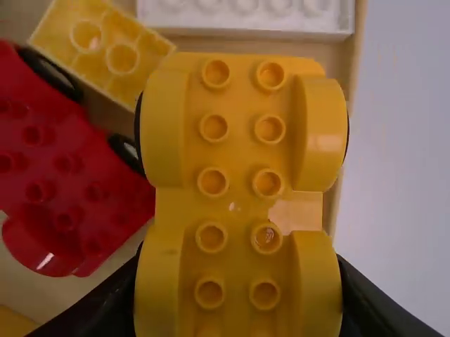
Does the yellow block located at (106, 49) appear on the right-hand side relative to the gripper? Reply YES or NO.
NO.
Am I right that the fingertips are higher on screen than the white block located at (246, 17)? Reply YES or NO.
NO.
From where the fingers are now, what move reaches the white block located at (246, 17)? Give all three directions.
0.007 meters right; 0.081 meters up; 0.072 meters forward.
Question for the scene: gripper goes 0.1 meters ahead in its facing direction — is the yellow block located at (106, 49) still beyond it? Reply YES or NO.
NO.
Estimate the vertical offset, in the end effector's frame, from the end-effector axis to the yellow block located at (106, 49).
0.069 meters up.
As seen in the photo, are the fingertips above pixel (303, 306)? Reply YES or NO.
YES.
